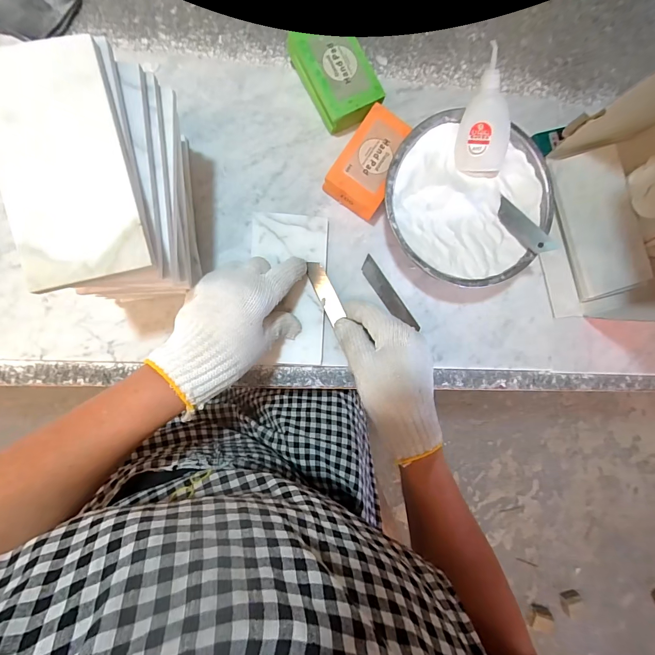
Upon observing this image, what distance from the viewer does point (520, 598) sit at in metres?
1.278

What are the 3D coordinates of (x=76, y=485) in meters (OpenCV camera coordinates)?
(-0.167, 0.105, 0.240)

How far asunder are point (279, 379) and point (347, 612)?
9.42 inches

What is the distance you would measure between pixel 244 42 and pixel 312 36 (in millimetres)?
82

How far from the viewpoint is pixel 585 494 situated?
51.27 inches

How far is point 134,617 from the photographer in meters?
0.140

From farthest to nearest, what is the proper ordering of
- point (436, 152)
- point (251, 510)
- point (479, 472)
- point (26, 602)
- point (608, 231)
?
point (479, 472) → point (608, 231) → point (436, 152) → point (251, 510) → point (26, 602)

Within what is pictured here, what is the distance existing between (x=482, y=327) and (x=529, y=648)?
27.5cm

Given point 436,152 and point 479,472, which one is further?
point 479,472

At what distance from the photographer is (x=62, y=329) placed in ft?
1.128

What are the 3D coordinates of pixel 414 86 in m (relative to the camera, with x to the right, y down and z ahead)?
(0.095, -0.263, 0.394)

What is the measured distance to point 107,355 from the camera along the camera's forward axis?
0.350m

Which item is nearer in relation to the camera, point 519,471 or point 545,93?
point 545,93

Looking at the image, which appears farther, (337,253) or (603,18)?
(603,18)

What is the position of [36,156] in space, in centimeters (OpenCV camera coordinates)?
(-18.2, -10.7, 22.6)

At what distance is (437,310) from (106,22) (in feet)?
1.473

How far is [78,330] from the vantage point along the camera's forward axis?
346mm

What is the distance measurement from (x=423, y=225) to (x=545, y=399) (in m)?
1.197

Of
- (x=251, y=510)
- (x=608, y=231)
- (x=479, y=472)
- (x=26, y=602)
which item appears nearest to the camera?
(x=26, y=602)

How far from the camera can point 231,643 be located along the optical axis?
0.432 feet

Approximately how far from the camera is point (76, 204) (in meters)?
0.228

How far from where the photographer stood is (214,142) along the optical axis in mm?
368

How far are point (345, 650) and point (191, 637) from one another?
0.207 feet
